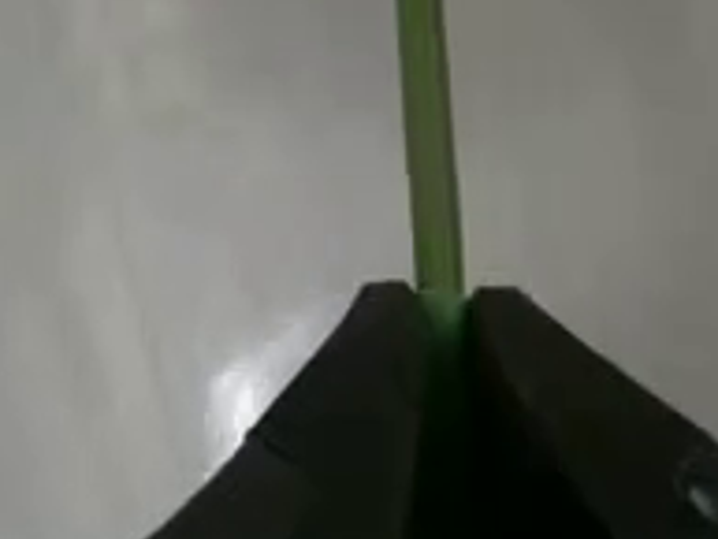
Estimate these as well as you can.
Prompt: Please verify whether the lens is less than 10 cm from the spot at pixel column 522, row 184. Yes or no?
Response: No.

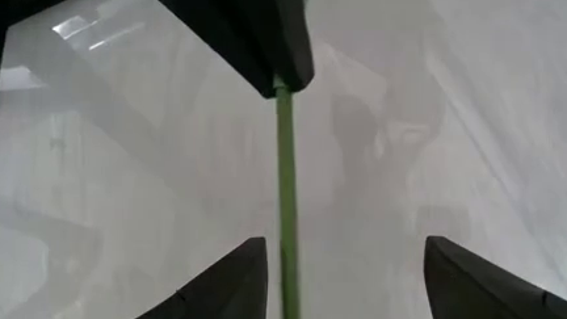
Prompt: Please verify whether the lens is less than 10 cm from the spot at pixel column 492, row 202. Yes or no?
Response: No.

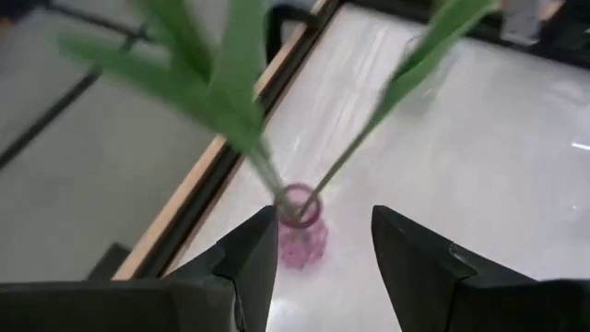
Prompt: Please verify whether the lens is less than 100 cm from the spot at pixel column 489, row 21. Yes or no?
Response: Yes.

